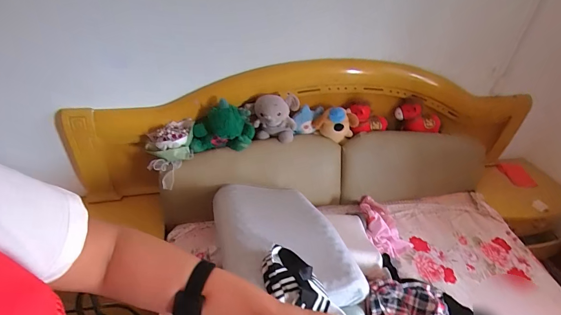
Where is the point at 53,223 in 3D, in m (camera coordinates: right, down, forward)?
(-0.215, 0.062, 0.295)

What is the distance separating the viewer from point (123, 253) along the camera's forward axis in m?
0.38

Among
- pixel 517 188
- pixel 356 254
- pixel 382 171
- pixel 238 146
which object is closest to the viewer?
pixel 356 254

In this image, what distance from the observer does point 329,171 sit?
1.46 meters

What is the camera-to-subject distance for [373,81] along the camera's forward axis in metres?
1.33

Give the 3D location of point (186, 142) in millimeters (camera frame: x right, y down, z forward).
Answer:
(-352, -56, 1163)

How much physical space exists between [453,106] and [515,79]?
0.39 metres

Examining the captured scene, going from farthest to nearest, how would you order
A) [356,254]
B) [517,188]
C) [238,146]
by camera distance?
1. [517,188]
2. [238,146]
3. [356,254]

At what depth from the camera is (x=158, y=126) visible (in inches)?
45.26

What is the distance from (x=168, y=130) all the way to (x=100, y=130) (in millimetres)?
264

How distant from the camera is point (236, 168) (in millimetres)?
1436

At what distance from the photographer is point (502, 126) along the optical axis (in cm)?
164.5

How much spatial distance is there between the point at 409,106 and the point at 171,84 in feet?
3.36

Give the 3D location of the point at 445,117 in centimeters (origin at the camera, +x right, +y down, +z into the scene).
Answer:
(79.9, -19.3, 151.4)

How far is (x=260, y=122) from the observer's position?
126.1 centimetres

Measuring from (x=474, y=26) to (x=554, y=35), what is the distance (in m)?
0.41

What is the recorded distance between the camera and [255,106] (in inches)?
48.05

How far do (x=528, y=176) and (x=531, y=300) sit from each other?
792mm

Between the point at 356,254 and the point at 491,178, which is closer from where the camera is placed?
the point at 356,254

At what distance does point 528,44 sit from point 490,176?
71.8 centimetres

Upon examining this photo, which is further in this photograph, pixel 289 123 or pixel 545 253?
pixel 545 253

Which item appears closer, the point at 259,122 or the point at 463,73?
the point at 259,122

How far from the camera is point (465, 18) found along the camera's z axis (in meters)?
1.32
